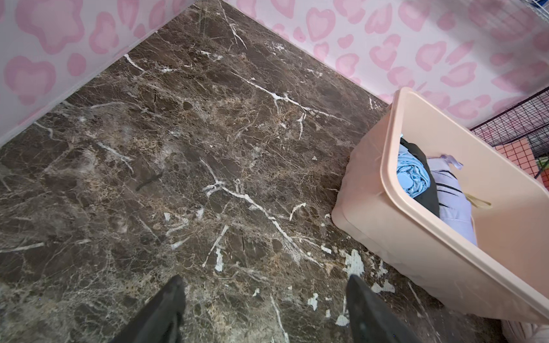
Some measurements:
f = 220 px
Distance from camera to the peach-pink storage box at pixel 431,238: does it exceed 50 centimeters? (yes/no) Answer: no
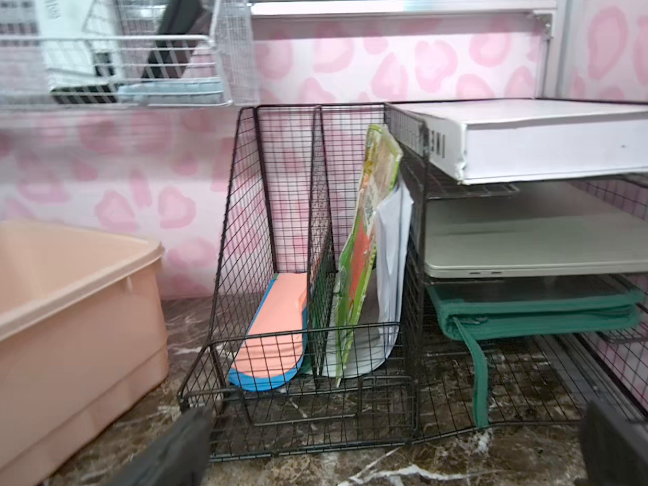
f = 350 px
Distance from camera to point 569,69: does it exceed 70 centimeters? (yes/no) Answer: no
